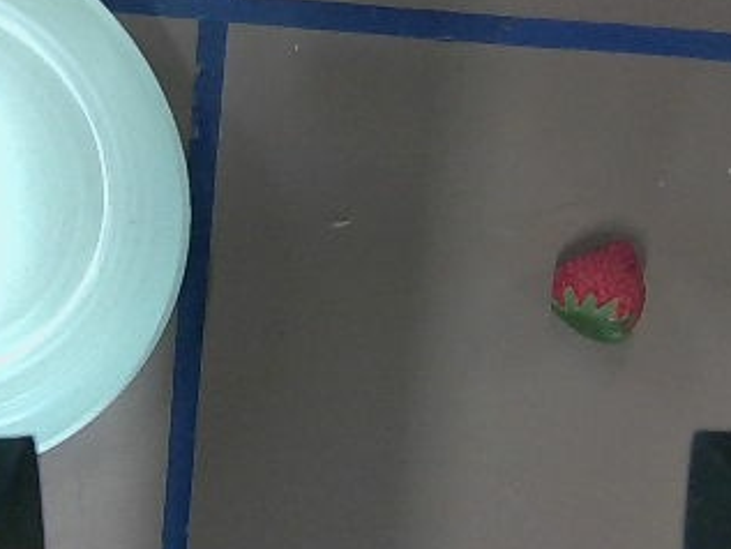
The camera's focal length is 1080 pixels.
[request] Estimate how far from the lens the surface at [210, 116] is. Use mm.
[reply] 365 mm.
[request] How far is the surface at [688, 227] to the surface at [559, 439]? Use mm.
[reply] 94 mm.
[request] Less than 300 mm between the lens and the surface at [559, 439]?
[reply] No.
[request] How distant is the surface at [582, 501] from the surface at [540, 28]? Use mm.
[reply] 186 mm.
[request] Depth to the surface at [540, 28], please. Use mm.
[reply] 370 mm.
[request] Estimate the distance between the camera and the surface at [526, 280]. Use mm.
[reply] 401 mm.
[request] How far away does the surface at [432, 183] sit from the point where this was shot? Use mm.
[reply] 384 mm.
